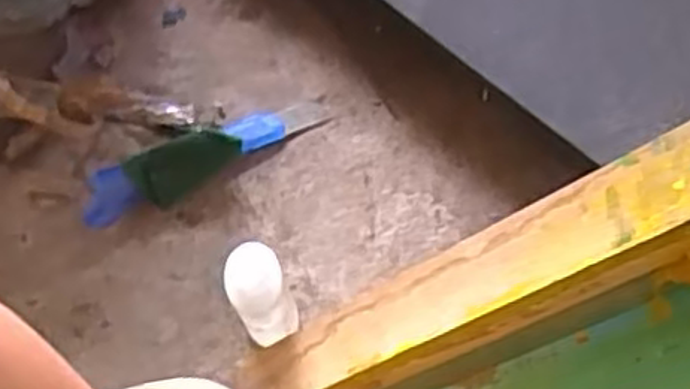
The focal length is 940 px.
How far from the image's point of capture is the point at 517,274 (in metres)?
0.401

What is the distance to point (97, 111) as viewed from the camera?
625mm

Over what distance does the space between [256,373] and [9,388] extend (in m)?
0.243

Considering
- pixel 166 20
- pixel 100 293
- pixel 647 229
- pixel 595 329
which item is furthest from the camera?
pixel 166 20

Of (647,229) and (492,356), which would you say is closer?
(647,229)

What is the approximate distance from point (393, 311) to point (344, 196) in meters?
0.157

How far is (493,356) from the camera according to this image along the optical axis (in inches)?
17.50

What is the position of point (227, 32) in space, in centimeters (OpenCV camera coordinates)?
(-8.0, -11.1, 65.4)

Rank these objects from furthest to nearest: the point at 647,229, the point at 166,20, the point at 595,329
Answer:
1. the point at 166,20
2. the point at 595,329
3. the point at 647,229

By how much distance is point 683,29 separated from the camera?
0.588 m

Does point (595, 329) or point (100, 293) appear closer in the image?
point (595, 329)

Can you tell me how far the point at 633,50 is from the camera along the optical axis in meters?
0.583

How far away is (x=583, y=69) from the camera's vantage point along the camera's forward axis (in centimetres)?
57.5

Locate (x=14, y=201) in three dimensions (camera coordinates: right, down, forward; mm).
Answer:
(-206, 4, 595)

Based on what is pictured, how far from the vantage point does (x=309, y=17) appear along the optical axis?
663mm

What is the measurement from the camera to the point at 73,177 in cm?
60.4

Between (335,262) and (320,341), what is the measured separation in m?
0.103

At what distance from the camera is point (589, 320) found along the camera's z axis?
414 mm

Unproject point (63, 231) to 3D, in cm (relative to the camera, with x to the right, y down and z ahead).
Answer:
(-17.4, 2.3, 58.9)

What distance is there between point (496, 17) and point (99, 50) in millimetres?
269

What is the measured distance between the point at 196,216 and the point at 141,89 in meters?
0.106

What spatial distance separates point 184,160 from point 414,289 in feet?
0.665
